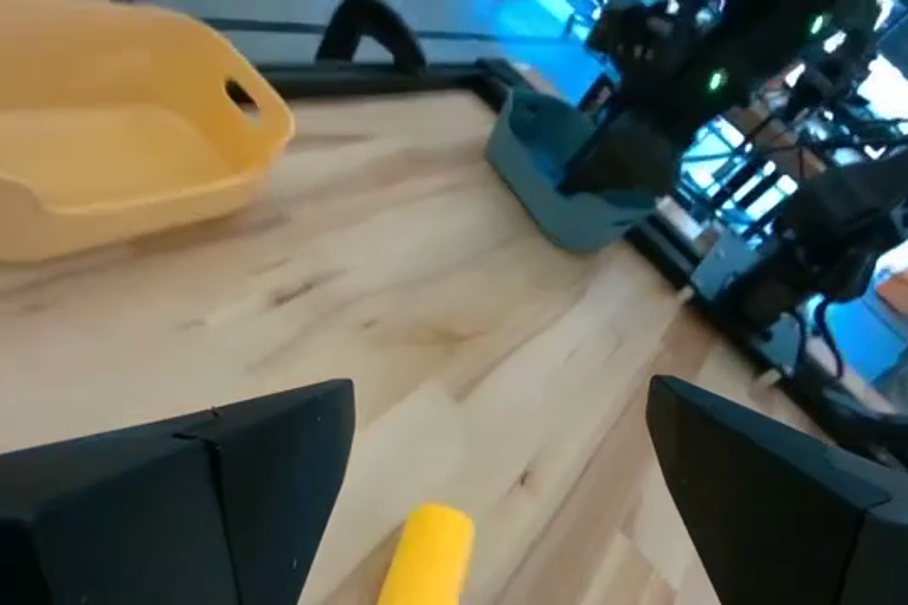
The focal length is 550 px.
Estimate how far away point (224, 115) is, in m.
0.30
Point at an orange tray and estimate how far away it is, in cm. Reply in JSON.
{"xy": [95, 142], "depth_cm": 27.8}
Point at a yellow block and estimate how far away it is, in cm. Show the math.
Position in the image: (431, 555)
Endpoints: (396, 549), (468, 573)
Span in the image = √((468 - 396)² + (573 - 549)²) = 76 px
True span ≈ 3.0 cm
Depth = focal length × true span / span in the image = 550 × 3.0 / 76 = 21.7 cm
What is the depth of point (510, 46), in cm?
338.8
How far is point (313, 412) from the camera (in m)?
0.09
